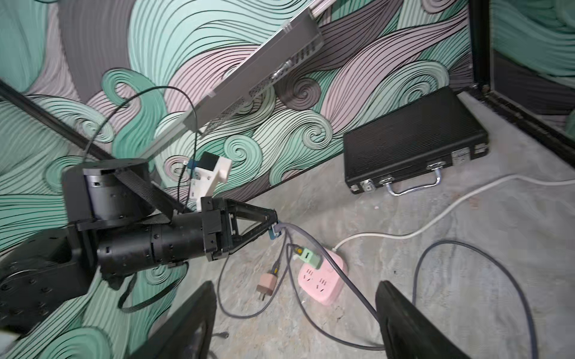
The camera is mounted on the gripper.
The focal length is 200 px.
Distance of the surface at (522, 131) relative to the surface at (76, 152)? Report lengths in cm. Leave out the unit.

126.9

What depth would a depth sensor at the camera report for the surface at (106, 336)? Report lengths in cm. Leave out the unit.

61.3

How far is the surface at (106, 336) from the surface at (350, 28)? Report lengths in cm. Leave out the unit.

108.4

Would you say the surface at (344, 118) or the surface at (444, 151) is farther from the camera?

surface at (344, 118)

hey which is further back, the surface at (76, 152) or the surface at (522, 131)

surface at (76, 152)

